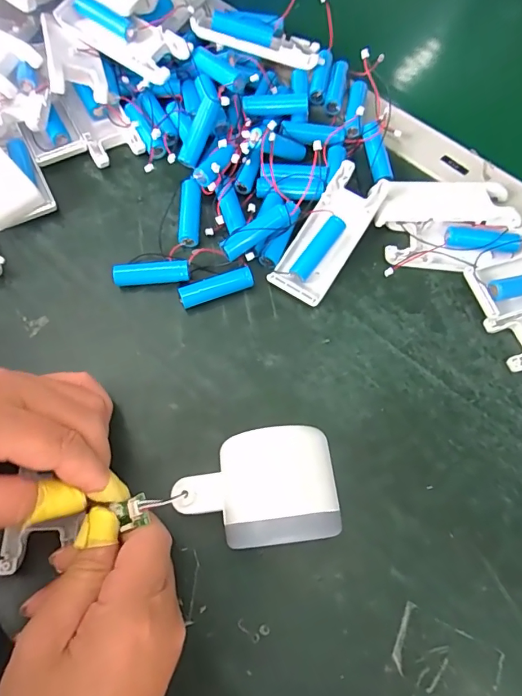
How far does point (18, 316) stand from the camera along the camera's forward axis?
300 millimetres

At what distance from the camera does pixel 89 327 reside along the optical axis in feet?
0.988

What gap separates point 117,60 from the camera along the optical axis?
35.0 cm

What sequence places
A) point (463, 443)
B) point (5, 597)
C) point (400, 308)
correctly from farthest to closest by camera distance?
point (400, 308), point (463, 443), point (5, 597)

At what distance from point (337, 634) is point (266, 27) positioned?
437mm

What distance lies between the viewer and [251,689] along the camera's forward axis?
0.231 m

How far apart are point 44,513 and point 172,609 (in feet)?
0.244

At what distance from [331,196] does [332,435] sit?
0.170m

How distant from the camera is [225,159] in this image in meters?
0.327

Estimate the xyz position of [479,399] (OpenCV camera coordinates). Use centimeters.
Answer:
(14.3, 3.3, 29.4)

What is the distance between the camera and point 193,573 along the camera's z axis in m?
0.249

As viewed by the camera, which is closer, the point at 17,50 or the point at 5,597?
the point at 5,597

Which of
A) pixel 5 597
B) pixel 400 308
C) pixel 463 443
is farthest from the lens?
pixel 400 308

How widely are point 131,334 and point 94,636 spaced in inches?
6.87

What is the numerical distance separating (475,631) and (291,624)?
0.101m

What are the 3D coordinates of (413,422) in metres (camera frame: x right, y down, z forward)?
(0.097, 0.047, 0.286)

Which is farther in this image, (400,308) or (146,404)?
(400,308)

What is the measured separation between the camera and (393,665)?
238 millimetres

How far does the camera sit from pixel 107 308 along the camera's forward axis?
0.307m

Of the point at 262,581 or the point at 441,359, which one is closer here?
the point at 262,581

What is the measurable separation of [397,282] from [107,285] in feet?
0.668

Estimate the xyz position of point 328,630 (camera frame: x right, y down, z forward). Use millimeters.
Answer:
(36, 153, 243)

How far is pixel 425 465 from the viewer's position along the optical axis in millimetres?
277
